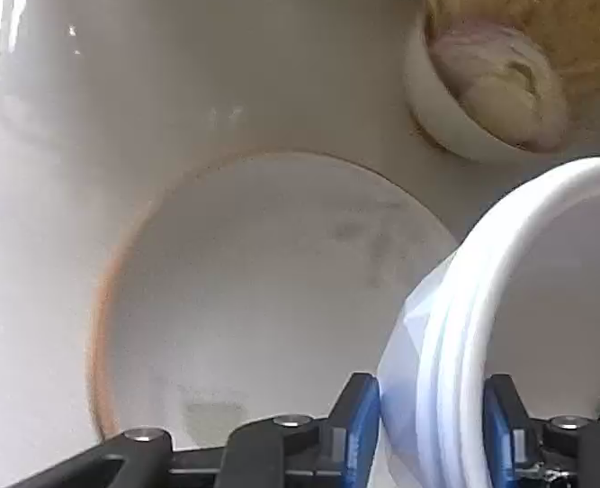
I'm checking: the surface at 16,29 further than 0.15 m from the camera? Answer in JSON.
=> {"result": true}
